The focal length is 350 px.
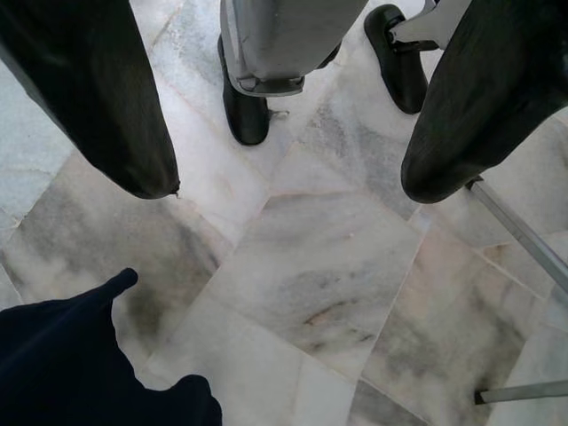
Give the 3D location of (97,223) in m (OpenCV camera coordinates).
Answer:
(-0.311, 0.010, 0.592)

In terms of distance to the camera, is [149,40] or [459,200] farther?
[459,200]

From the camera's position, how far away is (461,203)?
682mm

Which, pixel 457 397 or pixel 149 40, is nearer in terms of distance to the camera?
pixel 149 40

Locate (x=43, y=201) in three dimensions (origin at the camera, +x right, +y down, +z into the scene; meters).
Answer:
(-0.391, -0.025, 0.579)

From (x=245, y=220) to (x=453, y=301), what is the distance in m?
0.436

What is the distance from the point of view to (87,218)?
0.590 metres

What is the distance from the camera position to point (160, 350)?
0.625 m

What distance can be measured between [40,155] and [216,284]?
35.2 cm

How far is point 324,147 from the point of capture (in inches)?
24.91

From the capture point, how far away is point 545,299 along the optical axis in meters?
0.732

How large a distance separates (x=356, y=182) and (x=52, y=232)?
521mm

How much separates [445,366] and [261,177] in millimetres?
528

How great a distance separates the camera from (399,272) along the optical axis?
0.678 metres

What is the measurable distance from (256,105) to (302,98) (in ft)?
0.317

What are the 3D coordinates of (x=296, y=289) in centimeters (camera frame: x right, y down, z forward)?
(2.2, 13.2, 65.3)

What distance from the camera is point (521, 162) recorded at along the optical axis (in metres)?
0.691

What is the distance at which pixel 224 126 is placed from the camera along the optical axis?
0.604 metres

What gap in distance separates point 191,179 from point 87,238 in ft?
0.646

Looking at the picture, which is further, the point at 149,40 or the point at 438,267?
the point at 438,267

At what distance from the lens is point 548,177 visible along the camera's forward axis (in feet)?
2.305
